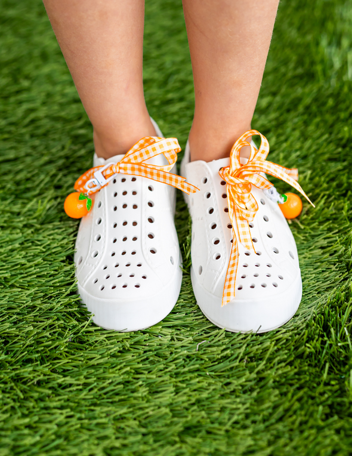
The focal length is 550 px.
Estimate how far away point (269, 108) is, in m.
0.539
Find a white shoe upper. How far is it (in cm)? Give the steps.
Pixel: (130, 252)
Edge pixels: (124, 329), (155, 125)
Size in pixels = √((155 - 124)² + (329 - 125)²) = 206 px
Actual size ≈ 14.4 cm
Depth = focal length × actual size / size in pixels = 550 × 14.4 / 206 = 38.4 cm
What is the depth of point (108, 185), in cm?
40.5
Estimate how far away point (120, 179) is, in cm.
40.1
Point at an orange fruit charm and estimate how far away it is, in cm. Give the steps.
Pixel: (291, 206)
Edge pixels: (289, 218), (293, 193)
Size in pixels = √((293 - 289)² + (218 - 193)²) = 25 px
Actual size ≈ 1.9 cm
Depth = focal length × actual size / size in pixels = 550 × 1.9 / 25 = 41.8 cm
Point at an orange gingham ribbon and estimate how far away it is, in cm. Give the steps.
Pixel: (245, 197)
Edge pixels: (224, 304), (262, 135)
Size in pixels = √((262 - 224)² + (304 - 135)²) = 173 px
Actual size ≈ 12.1 cm
Depth = focal length × actual size / size in pixels = 550 × 12.1 / 173 = 38.5 cm
